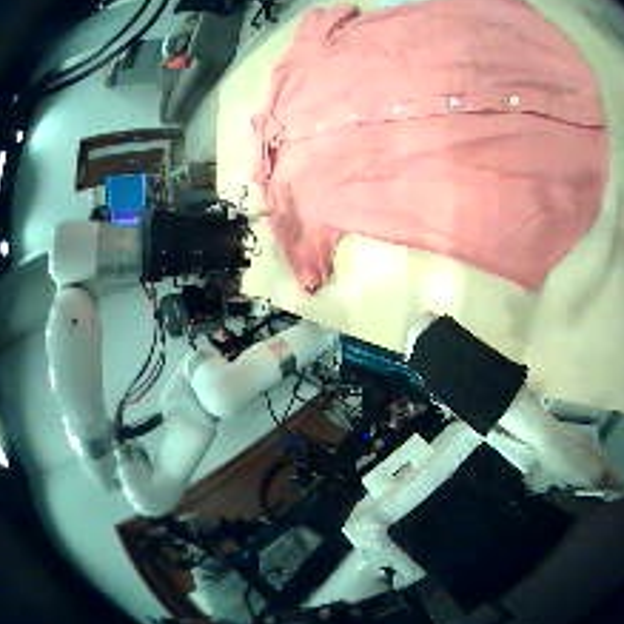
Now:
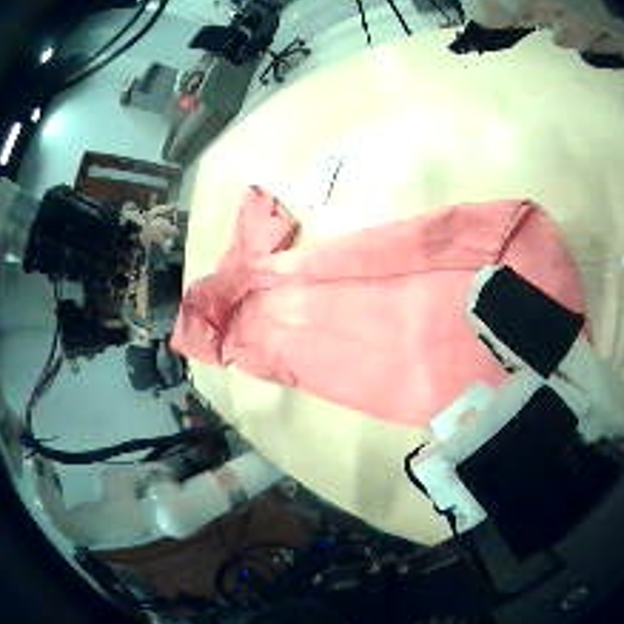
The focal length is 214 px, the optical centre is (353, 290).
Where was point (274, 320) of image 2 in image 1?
[324, 162]
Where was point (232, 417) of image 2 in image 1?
[279, 297]
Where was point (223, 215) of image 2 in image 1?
[259, 115]
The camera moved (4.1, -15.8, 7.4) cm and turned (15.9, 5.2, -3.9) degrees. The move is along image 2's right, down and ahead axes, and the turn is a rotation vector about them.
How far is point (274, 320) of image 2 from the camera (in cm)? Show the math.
In image 1: (324, 162)
Lens distortion: too large to triangulate
Estimated depth: about 28.0 cm
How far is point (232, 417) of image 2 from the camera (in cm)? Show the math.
In image 1: (279, 297)
Lens distortion: too large to triangulate
Estimated depth: about 42.7 cm
